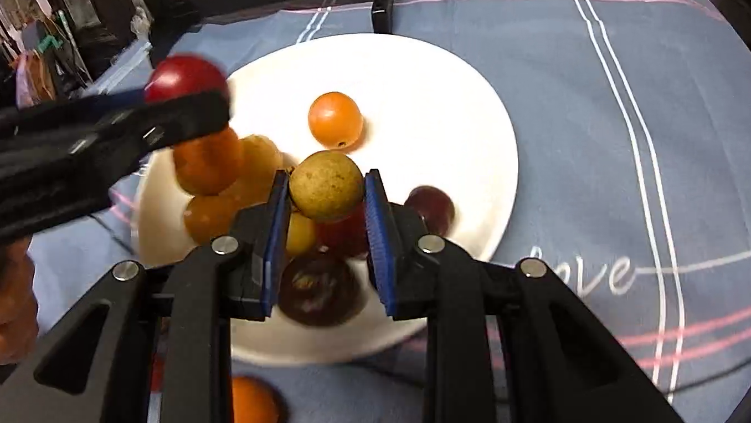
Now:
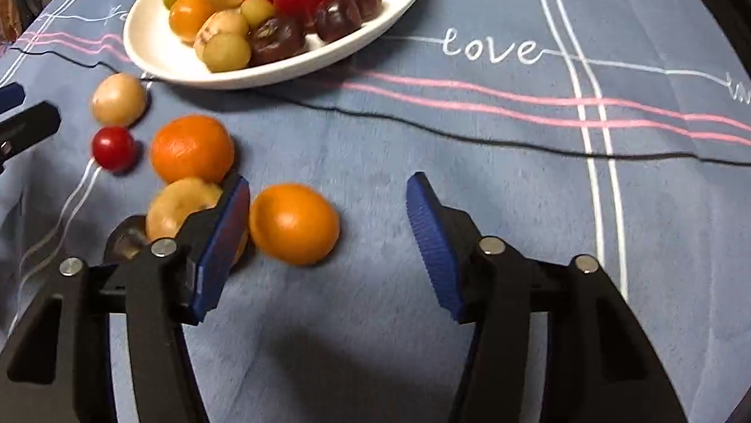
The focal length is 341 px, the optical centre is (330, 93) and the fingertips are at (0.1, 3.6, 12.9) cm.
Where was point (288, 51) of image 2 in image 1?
[335, 312]
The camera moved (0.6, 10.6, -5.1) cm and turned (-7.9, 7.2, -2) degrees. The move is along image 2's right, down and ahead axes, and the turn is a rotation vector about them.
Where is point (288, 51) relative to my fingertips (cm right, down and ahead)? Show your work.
Match in image 1: (335, 312)
Lens distortion: too large to triangulate
Estimated depth ≈ 19.8 cm
Right of the camera = (x - centre x) × depth / focal length = (288 - 330) × 19.8 / 341 = -2.4 cm
Down from the camera = (y - centre y) × depth / focal length = (51 - 93) × 19.8 / 341 = -2.4 cm
Offset = (right, down, depth) - fingertips = (-2.4, -2.4, 19.8) - (0.1, 3.6, 12.9) = (-2.5, -6.0, 6.9) cm
Would the fingertips close on that exact spot? no
